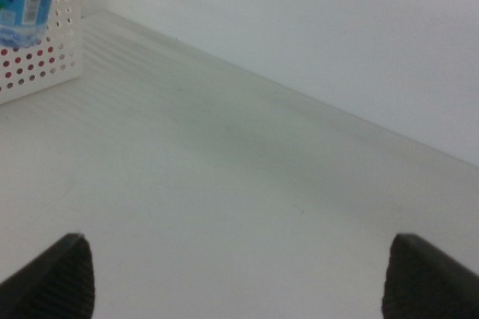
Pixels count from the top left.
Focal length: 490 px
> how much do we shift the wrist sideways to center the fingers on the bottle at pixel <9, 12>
174 millimetres left
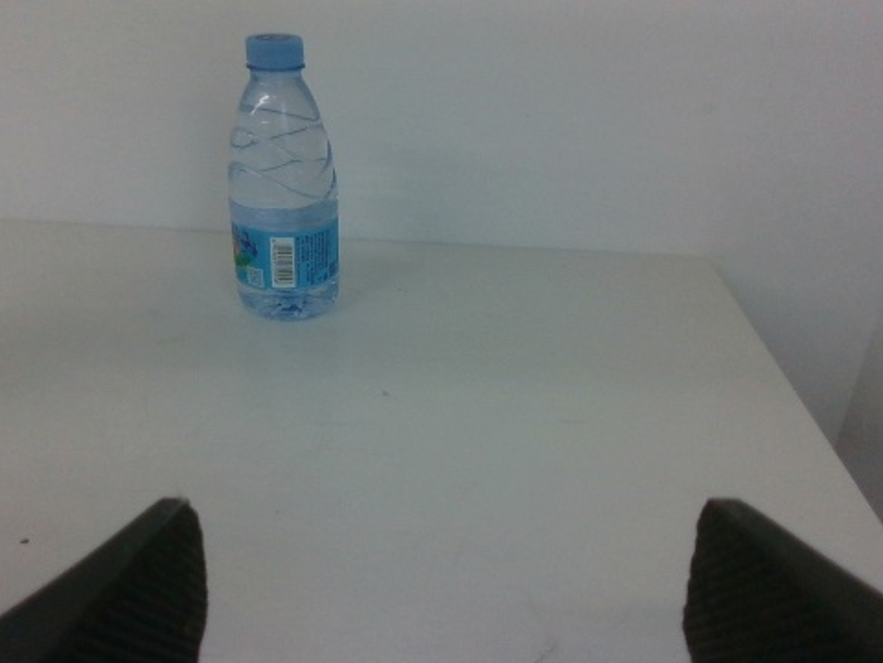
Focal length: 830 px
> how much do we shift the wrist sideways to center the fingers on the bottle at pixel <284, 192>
80 millimetres left
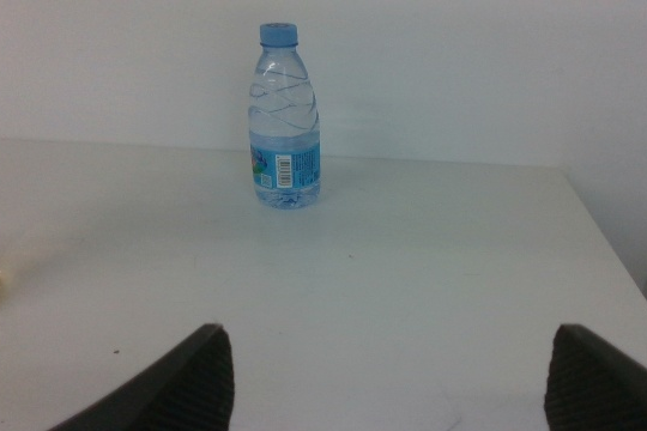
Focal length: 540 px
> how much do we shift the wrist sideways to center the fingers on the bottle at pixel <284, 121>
80 millimetres left
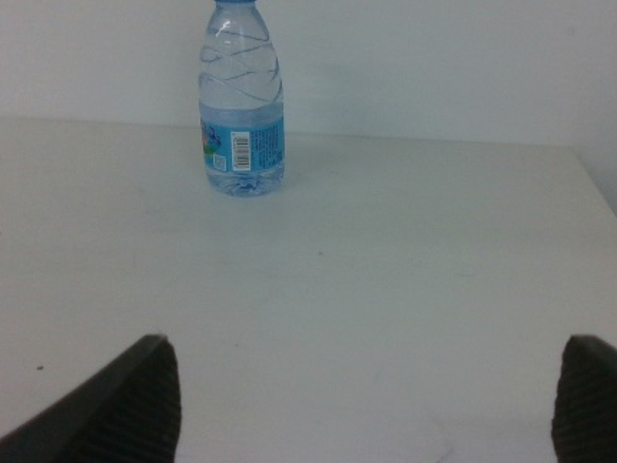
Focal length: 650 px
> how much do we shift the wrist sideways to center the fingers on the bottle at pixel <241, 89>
80 millimetres left
